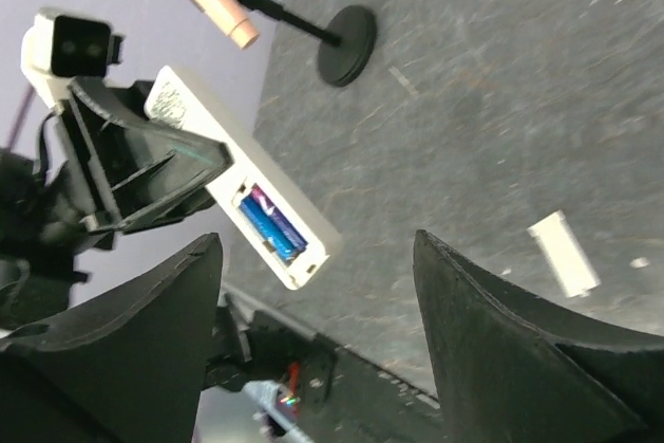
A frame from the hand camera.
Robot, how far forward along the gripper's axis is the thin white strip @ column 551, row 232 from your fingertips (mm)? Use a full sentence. Moving straight along its axis, the tool tip reaches the level of the thin white strip @ column 551, row 232 after 118 millimeters.
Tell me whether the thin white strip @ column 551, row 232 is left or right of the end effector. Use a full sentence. The lateral correction needed for the thin white strip @ column 551, row 232 is to the right.
